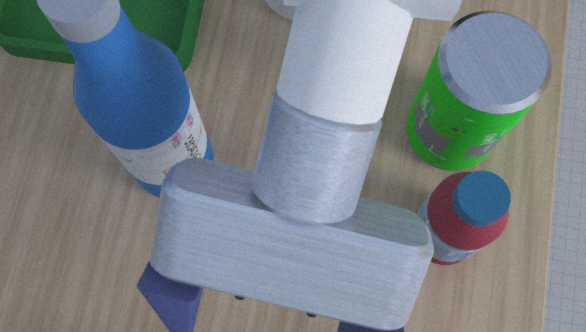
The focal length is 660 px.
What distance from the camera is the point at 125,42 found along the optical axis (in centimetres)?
29.7

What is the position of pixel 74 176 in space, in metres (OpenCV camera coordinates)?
(-0.161, 0.007, 0.484)

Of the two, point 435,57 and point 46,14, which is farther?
point 435,57

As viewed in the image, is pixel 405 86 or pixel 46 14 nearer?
pixel 46 14

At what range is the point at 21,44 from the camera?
0.493m

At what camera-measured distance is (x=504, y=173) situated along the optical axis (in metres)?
0.484

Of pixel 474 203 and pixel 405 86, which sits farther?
pixel 405 86

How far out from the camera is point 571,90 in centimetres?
121.1

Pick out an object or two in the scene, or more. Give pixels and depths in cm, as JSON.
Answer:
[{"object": "can", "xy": [477, 88], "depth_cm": 37.2}, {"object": "bottle", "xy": [129, 89], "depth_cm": 32.2}]

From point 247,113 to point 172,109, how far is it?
5.97 inches

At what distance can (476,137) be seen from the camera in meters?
0.410

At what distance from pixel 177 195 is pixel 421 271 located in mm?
111

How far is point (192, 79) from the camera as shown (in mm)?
506

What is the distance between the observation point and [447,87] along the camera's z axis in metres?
0.377

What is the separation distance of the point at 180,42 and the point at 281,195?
0.275m

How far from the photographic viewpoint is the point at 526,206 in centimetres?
47.7

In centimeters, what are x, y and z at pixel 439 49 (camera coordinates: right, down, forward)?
(8.6, -6.8, 38.3)

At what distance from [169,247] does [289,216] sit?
5.6cm
